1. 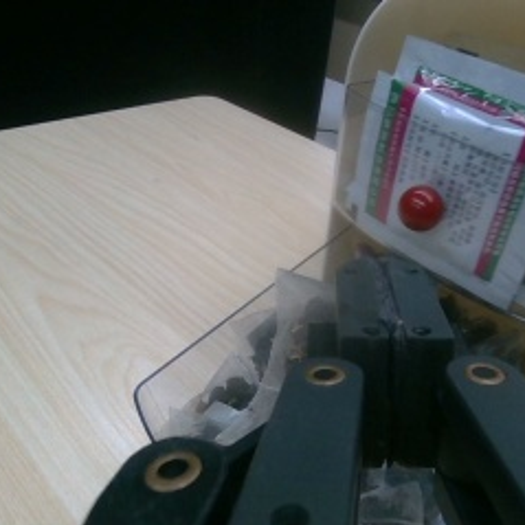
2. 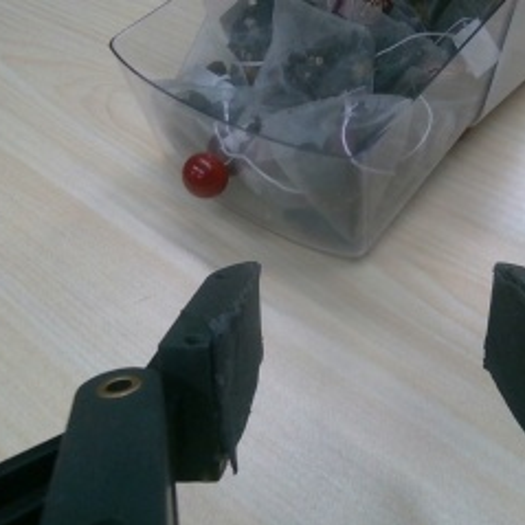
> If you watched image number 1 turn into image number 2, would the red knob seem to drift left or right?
Left
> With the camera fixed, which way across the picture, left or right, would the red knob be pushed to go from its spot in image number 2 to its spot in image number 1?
Right
